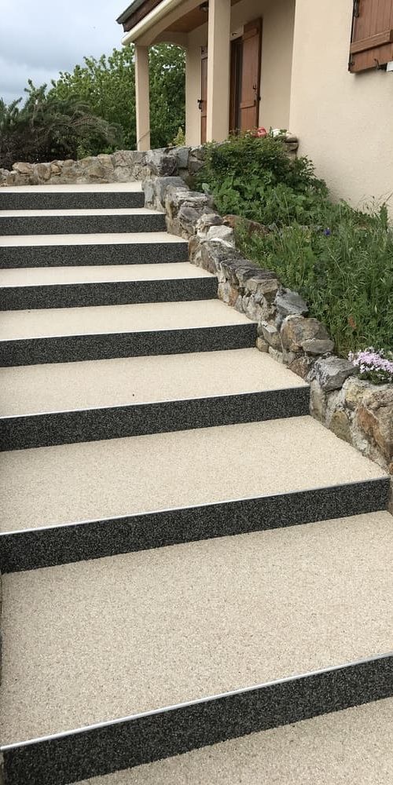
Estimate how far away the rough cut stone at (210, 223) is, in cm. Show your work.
Edges: (195, 231), (222, 218)
Real size ≈ 22.5 cm
Size in pixels = sqrt((222 - 195)^2 + (231 - 218)^2) = 30 px
Focal length ≈ 600 px
Distance = focal length * real size / size in pixels = 600 * 22.5 / 30 = 450.0 cm
